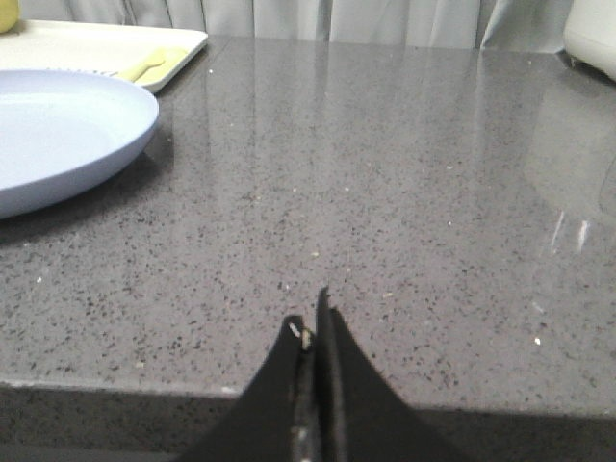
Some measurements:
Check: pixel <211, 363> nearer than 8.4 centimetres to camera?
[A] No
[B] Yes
[A] No
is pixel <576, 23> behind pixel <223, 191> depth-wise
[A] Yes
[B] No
[A] Yes
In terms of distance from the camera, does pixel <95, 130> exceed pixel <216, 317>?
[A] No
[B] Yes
[B] Yes
